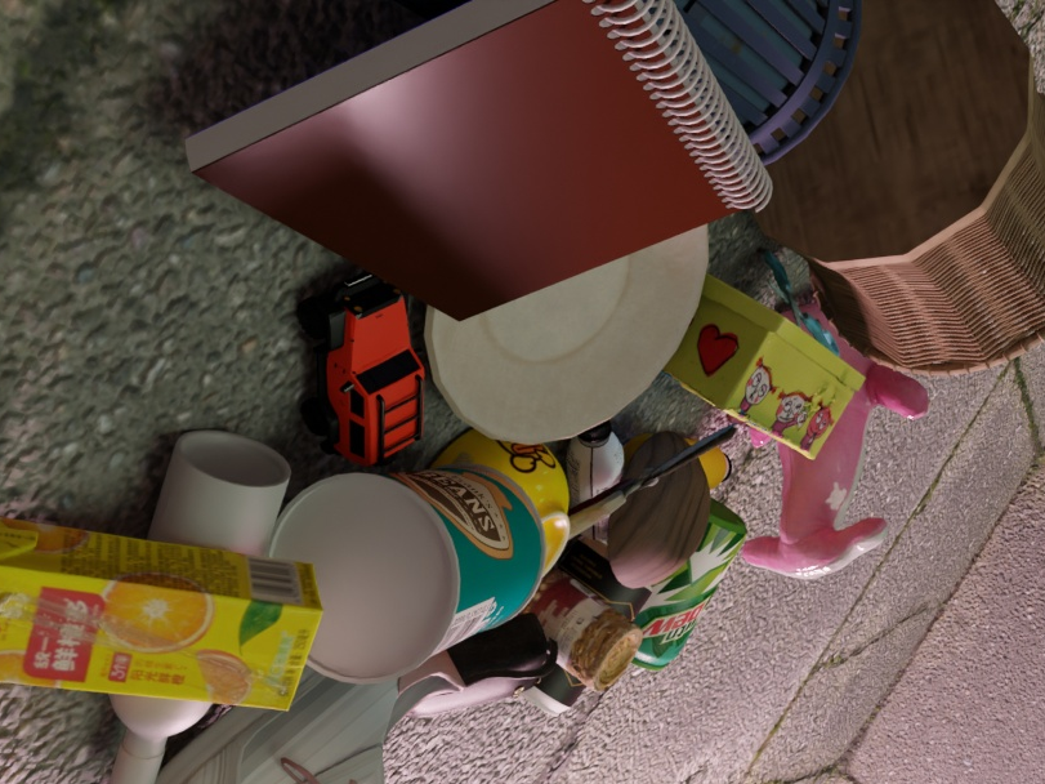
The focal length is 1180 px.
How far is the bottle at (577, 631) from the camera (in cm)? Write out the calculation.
Endpoints: (531, 600), (628, 666)
Real size ≈ 8.4 cm
Apparent size = √((628 - 531)² + (666 - 600)²) = 117 px
Depth = focal length × real size / apparent size = 1180 × 8.4 / 117 = 84.7 cm
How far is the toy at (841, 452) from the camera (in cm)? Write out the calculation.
Endpoints: (871, 359), (795, 578)
Real size ≈ 19.6 cm
Apparent size = √((871 - 795)² + (578 - 359)²) = 232 px
Depth = focal length × real size / apparent size = 1180 × 19.6 / 232 = 99.7 cm
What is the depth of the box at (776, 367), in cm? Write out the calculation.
Endpoints: (688, 325), (841, 416)
Real size ≈ 12.4 cm
Apparent size = √((841 - 688)² + (416 - 325)²) = 178 px
Depth = focal length × real size / apparent size = 1180 × 12.4 / 178 = 82.2 cm
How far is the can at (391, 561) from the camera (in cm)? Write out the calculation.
Endpoints: (269, 552), (549, 552)
Real size ≈ 14.8 cm
Apparent size = 549 - 269 = 280 px
Depth = focal length × real size / apparent size = 1180 × 14.8 / 280 = 62.4 cm
